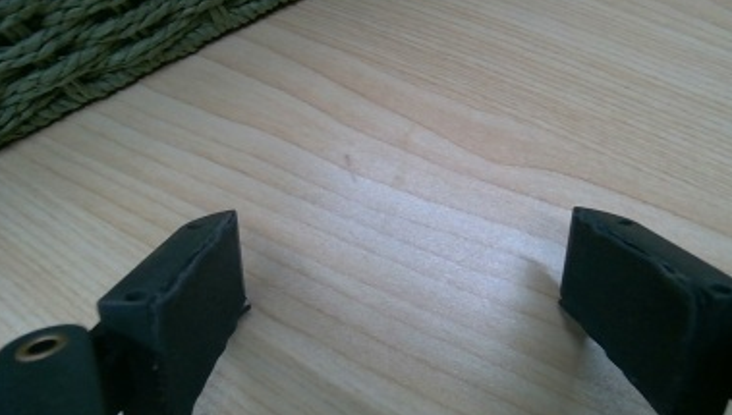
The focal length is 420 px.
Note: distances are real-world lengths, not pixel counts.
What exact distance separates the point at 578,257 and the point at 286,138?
0.277ft

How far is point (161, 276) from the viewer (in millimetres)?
63

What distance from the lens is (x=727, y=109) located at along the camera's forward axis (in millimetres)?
132

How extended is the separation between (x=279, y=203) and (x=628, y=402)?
0.095 metres

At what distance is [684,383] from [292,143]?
0.340ft

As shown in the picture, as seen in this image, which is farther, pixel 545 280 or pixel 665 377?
pixel 545 280

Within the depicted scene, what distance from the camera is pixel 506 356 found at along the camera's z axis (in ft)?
0.317

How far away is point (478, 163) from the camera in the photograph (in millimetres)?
122

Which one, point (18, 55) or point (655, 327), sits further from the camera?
point (18, 55)

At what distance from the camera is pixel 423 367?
0.095 meters

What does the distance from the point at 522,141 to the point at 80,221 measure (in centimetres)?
12.7

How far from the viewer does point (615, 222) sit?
0.078 m

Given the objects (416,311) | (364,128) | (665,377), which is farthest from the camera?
(364,128)

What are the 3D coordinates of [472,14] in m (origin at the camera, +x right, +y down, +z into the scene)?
(0.039, -0.071, 0.153)

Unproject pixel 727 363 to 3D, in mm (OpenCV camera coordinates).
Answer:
(52, 23, 60)

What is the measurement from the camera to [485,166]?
0.121m

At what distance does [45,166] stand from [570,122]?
157 millimetres

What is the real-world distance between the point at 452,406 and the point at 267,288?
51 millimetres

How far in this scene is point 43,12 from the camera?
0.106 meters

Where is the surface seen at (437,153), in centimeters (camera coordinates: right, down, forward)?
(2.1, -1.6, 12.3)

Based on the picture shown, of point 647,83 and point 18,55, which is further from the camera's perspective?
point 647,83

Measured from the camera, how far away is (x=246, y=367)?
0.095 m

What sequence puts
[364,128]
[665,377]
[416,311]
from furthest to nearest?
[364,128], [416,311], [665,377]
